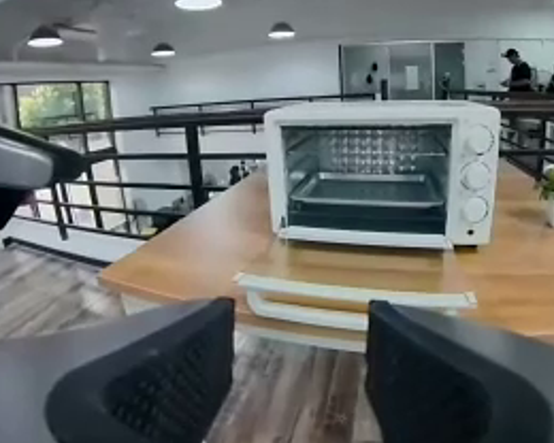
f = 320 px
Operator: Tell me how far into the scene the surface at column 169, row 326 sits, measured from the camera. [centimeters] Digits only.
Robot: 7.8
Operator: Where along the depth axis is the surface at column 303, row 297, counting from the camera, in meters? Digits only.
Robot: 0.477
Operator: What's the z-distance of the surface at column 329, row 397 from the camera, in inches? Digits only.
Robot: 46.1
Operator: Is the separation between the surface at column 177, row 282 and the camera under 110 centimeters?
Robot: Yes.
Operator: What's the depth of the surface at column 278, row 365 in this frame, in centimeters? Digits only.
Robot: 134.6
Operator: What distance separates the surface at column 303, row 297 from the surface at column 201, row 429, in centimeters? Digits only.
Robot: 39.8
